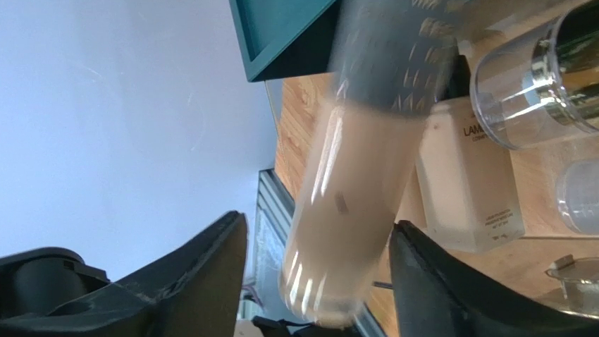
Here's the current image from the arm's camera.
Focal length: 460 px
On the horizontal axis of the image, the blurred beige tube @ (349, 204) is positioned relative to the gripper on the right.
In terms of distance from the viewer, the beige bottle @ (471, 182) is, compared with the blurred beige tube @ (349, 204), farther.
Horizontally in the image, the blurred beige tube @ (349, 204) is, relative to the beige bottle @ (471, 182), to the left.
